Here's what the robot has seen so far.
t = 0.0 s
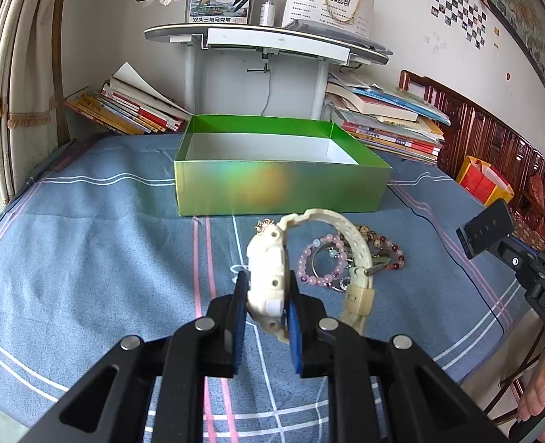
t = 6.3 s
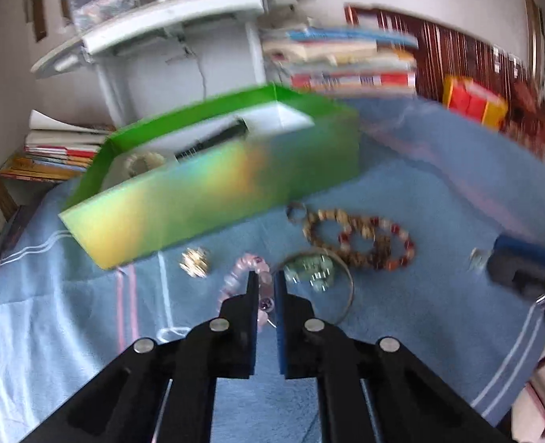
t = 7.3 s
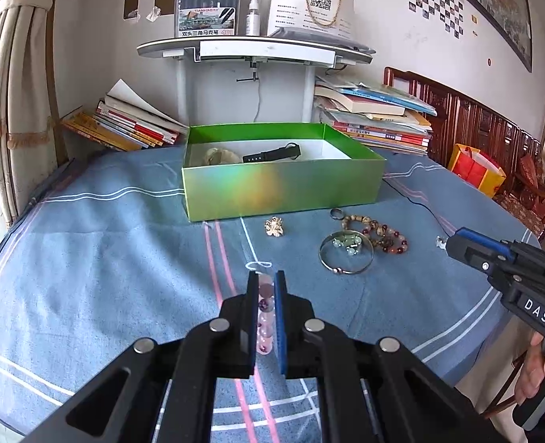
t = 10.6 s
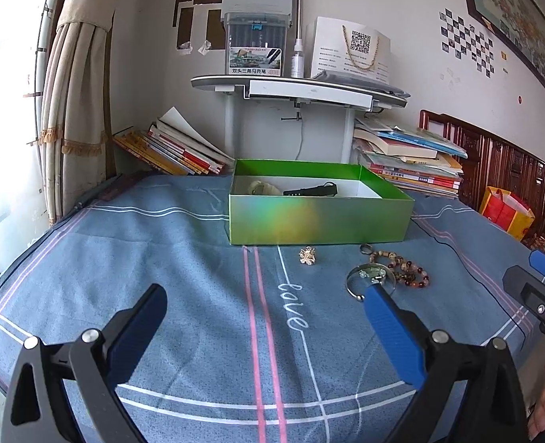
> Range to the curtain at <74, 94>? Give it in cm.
28.6
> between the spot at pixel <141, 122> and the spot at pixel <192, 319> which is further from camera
spot at pixel <141, 122>
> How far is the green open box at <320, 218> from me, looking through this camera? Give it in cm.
32.3
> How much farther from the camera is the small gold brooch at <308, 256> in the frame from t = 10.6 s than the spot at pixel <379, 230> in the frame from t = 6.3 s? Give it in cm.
11.3
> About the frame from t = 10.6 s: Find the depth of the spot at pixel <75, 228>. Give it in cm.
32.6
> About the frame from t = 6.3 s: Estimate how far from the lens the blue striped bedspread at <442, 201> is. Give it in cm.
19.9
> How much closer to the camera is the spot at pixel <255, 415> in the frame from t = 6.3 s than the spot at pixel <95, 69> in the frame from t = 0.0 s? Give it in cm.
34.1
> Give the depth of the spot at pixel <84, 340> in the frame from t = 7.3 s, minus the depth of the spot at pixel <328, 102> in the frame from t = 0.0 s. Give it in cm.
-41.8
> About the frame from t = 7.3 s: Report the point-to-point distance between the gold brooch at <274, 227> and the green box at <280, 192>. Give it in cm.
4.7
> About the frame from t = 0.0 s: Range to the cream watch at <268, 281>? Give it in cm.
9.6
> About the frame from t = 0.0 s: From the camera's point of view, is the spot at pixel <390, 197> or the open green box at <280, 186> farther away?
spot at pixel <390, 197>
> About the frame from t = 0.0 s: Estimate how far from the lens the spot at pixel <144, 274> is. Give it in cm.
20.7
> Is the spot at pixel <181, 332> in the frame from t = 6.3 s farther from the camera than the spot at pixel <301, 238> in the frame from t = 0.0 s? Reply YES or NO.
NO.
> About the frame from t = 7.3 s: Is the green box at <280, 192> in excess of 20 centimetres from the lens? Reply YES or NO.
YES.
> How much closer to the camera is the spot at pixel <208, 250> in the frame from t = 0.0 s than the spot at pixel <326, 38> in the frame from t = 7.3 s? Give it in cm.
15.7
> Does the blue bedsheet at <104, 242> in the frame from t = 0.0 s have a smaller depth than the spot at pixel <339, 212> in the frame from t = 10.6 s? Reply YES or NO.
YES.
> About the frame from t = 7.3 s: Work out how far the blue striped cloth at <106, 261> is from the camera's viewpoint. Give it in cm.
22.3
